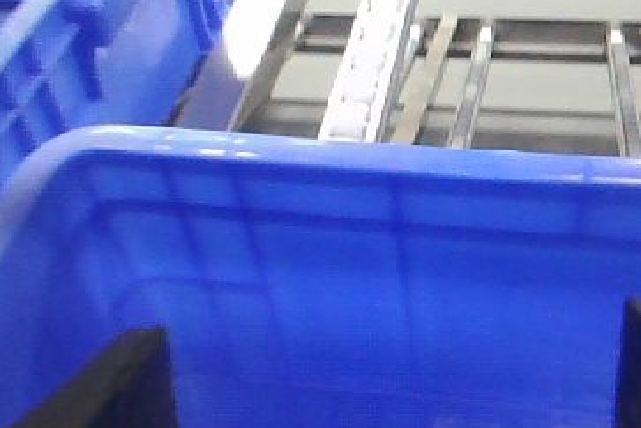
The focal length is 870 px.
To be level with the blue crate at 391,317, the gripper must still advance twenty-four centimetres.
